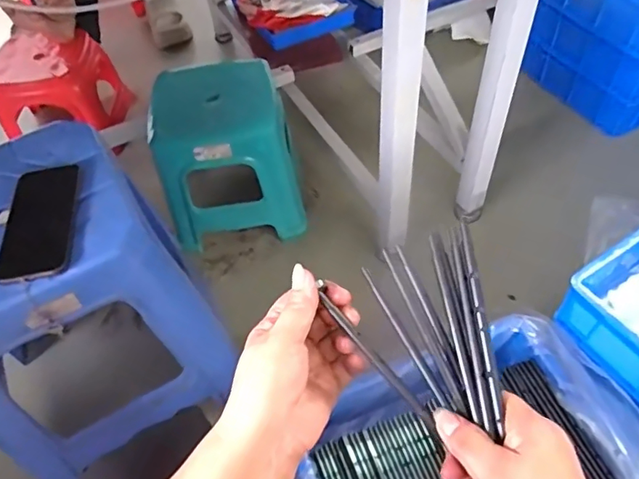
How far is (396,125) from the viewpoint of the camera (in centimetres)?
77.1

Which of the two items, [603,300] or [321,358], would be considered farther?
[603,300]

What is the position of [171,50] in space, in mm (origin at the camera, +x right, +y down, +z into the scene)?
(-445, -566, 1568)

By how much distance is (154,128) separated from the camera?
0.936 meters

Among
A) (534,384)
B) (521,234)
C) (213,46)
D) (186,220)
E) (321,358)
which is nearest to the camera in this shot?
(321,358)

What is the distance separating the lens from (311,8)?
1.268 metres

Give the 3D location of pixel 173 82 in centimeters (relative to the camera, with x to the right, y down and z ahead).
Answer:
(-27.7, -29.9, 99.7)

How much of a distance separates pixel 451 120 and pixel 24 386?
913mm

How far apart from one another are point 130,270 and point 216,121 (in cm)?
43.3

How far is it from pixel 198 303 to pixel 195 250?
42.8cm

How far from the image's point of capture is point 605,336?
0.763 meters

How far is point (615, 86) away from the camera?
49.40 inches

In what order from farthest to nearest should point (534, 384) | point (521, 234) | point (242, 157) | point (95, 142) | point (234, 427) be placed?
point (521, 234) > point (242, 157) > point (534, 384) > point (95, 142) > point (234, 427)

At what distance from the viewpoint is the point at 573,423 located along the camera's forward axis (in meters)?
0.740

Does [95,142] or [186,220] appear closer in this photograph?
[95,142]

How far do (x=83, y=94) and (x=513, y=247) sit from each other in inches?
41.43

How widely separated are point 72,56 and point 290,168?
609mm

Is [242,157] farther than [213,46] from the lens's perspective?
No

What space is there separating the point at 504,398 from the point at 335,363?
0.124 metres

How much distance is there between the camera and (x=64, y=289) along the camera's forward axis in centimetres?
57.5

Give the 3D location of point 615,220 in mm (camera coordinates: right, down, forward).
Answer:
(543, -34, 961)

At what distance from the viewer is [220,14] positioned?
1506 millimetres

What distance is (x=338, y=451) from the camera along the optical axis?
2.471 feet
